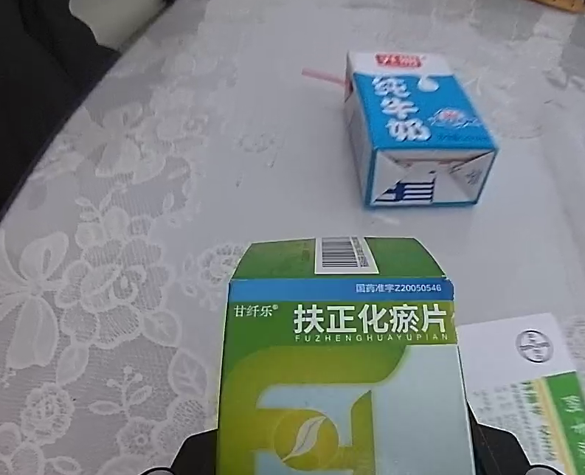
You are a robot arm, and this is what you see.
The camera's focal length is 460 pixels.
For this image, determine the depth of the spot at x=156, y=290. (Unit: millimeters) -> 210
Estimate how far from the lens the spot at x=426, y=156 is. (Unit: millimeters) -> 213
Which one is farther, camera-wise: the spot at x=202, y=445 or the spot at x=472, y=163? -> spot at x=472, y=163
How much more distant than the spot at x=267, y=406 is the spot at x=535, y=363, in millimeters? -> 69
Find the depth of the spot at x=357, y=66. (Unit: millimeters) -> 264
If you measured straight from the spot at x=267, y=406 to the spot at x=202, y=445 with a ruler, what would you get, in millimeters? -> 19
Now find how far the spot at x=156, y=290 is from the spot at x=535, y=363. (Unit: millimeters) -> 169
